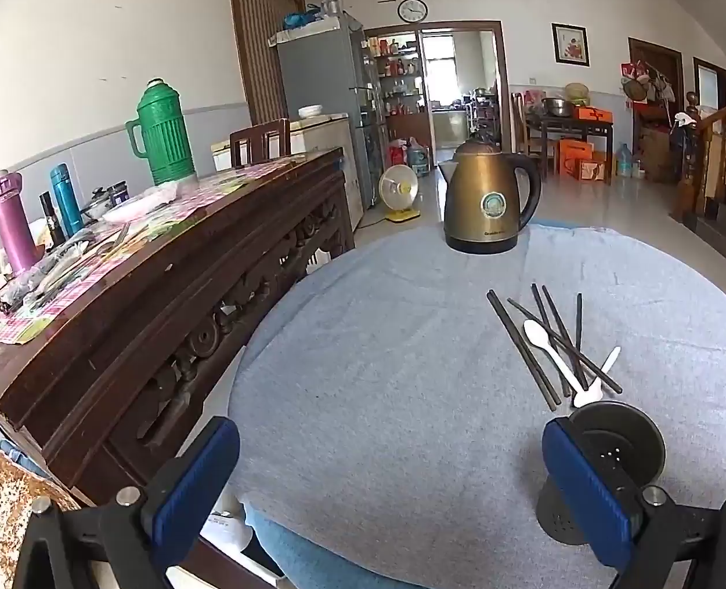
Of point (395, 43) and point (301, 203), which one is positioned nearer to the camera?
point (301, 203)

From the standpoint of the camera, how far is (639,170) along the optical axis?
3.46 m

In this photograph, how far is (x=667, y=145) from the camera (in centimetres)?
300.3

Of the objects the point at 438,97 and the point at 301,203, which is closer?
the point at 301,203

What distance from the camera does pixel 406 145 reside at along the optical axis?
4079mm

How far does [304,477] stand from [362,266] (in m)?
0.46

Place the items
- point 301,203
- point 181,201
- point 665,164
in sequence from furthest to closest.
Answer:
1. point 665,164
2. point 301,203
3. point 181,201

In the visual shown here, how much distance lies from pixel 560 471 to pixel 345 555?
0.24 metres

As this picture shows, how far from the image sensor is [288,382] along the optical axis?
44.4 centimetres

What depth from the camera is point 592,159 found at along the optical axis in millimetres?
3382

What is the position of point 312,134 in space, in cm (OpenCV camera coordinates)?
(-28.0, -85.7, 176.7)

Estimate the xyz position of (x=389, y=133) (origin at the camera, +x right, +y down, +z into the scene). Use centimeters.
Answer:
(30.0, -203.6, 417.2)

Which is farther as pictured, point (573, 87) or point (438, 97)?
point (438, 97)

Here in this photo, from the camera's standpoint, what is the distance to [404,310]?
0.55m

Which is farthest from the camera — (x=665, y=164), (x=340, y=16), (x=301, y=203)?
(x=665, y=164)

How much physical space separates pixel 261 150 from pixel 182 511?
154.7cm

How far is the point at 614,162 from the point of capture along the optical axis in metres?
3.61

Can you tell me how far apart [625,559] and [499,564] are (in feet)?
0.75

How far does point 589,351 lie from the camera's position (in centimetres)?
39.0

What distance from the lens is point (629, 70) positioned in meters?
3.01

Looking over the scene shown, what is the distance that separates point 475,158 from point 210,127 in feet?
6.07

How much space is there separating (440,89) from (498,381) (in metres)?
4.87

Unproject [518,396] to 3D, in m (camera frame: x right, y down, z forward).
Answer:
(0.172, 0.112, 0.357)
